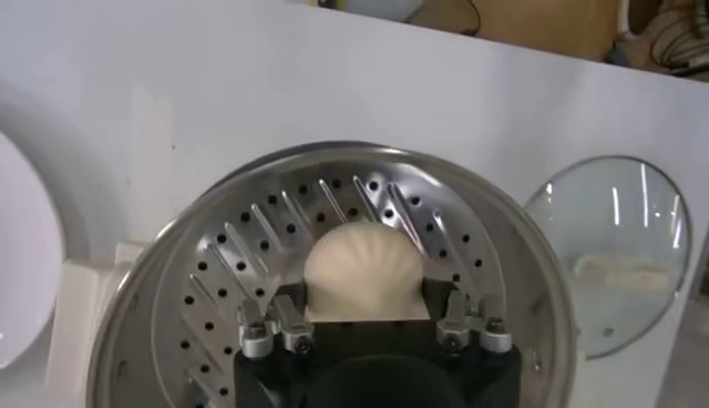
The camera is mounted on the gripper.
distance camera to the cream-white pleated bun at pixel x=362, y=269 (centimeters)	22.3
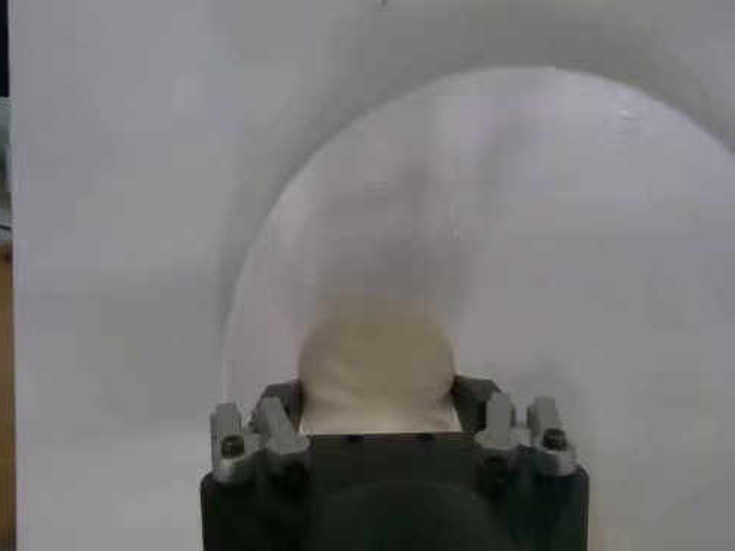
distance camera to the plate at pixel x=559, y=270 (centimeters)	27.8
